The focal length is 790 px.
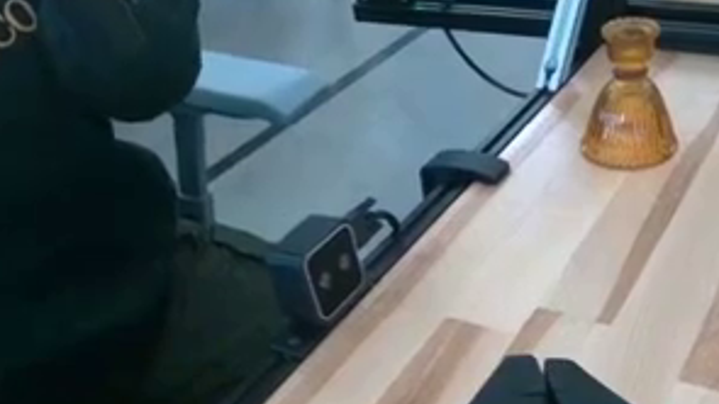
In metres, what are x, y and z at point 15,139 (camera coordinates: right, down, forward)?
(-0.232, -0.041, 0.580)

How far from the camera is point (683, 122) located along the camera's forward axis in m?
0.578

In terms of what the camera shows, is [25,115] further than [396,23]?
No

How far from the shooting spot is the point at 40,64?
1.909ft

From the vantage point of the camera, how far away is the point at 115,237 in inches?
26.70

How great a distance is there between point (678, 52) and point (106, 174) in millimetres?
497

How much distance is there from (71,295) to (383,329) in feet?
1.033

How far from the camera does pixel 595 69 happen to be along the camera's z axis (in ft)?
2.237

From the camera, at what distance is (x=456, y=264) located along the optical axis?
47.7 cm

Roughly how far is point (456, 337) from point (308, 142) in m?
2.188

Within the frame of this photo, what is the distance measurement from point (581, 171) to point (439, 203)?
0.103 meters

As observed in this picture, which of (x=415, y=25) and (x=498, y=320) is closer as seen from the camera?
(x=498, y=320)

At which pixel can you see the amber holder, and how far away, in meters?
(627, 96), 0.538 meters

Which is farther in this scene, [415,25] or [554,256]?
[415,25]

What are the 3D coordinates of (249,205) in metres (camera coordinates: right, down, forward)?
(-0.301, 0.013, 2.308)

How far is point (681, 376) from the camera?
366mm

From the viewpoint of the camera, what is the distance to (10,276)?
0.613 meters

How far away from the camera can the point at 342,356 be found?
424 mm
